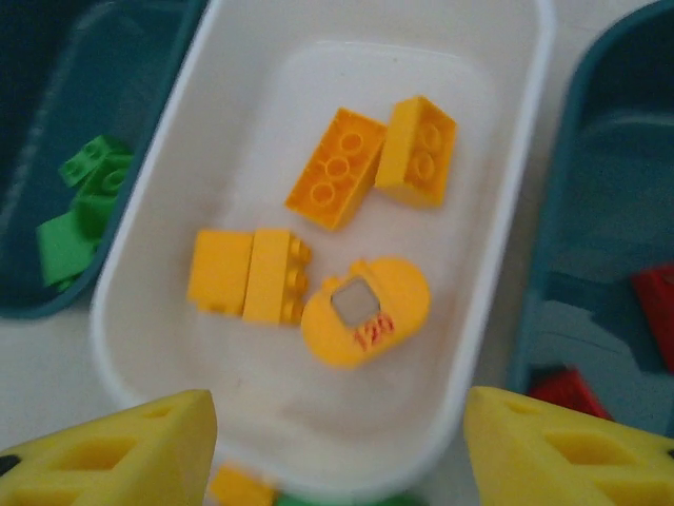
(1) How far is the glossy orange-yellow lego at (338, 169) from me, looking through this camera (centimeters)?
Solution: 22.3cm
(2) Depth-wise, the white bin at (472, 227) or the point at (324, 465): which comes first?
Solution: The point at (324, 465)
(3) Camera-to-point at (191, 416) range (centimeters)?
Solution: 7.9cm
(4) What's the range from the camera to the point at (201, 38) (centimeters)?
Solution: 20.7cm
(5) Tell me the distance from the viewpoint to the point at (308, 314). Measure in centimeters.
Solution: 19.8cm
